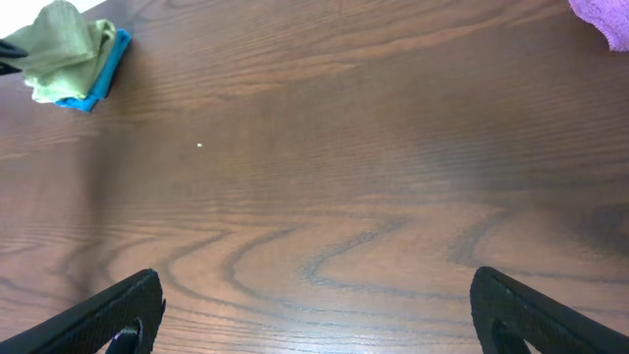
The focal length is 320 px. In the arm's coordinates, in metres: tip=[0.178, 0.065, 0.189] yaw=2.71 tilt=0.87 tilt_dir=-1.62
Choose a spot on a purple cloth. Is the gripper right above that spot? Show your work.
Purple cloth: at (610, 25)
Spot straight below the gripper: (412, 295)
Offset right in the image ≈ 0.179 m
Offset up in the image ≈ 0.202 m
Image right, in the arm's axes = (cos(yaw), sin(yaw)) = (cos(2.71), sin(2.71)) = (-0.908, 0.418)
Image up, in the arm's axes = (-sin(yaw), cos(yaw)) = (-0.418, -0.908)
Move = offset right × image right + offset up × image up = 0.179 × (-0.908, 0.418) + 0.202 × (-0.418, -0.908) = (-0.247, -0.109) m
Target = tip + move = (0.178, 0.065) + (-0.247, -0.109) = (-0.069, -0.044) m
Distance to move = √((-0.247)² + (-0.109)²) = 0.270 m
Lined up (within 0.02 m)? 0.270 ≥ 0.02, so no
